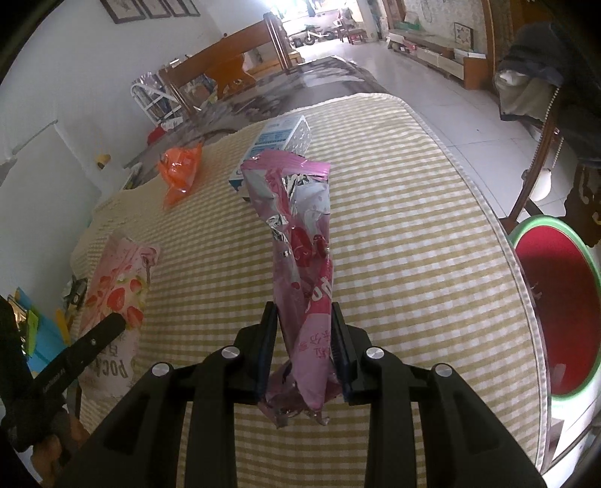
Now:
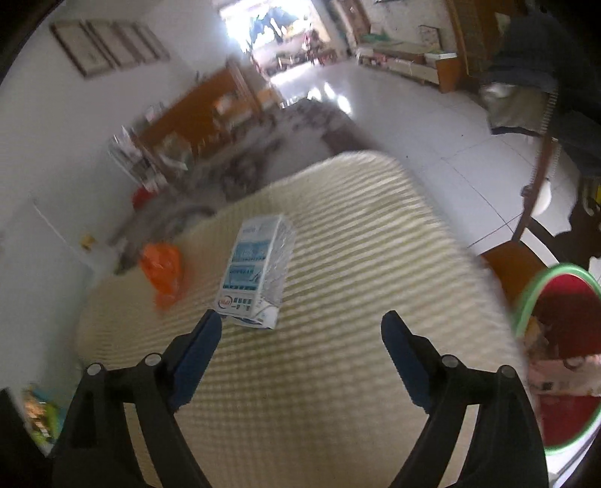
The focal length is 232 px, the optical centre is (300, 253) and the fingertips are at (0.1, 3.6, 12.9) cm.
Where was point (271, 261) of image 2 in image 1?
[290, 144]
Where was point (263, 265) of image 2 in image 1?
[283, 143]
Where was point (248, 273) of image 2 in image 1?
[269, 149]
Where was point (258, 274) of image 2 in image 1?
[278, 148]
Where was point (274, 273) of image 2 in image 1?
[292, 151]
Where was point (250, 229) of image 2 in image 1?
[274, 124]
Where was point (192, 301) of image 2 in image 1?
[204, 193]
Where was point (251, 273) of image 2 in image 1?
[271, 148]
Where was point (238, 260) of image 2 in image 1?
[260, 143]
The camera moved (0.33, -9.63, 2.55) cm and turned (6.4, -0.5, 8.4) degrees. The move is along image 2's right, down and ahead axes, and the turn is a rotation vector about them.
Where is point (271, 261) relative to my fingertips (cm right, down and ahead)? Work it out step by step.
In image 1: (290, 144)
Lens distortion: too large to triangulate
Depth by eye ≈ 21.2 cm
Right of the camera ≈ -2.8 cm
Down from the camera ≈ 0.8 cm
From the fingertips = (right, down, depth) − fingertips = (-2.8, 0.8, 21.2) − (0.1, 3.6, 12.9) = (-2.9, -2.8, 8.3) cm
If I closed now, would that point be between the fingertips? no
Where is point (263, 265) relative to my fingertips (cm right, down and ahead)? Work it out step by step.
In image 1: (283, 143)
Lens distortion: too large to triangulate
Depth by eye ≈ 20.8 cm
Right of the camera = (x − centre x) × depth / focal length = (263 − 300) × 20.8 / 232 = -3.3 cm
Down from the camera = (y − centre y) × depth / focal length = (265 − 253) × 20.8 / 232 = 1.1 cm
From the fingertips = (right, down, depth) − fingertips = (-3.3, 1.1, 20.8) − (0.1, 3.6, 12.9) = (-3.4, -2.5, 7.9) cm
If I closed now, would that point be between the fingertips? no
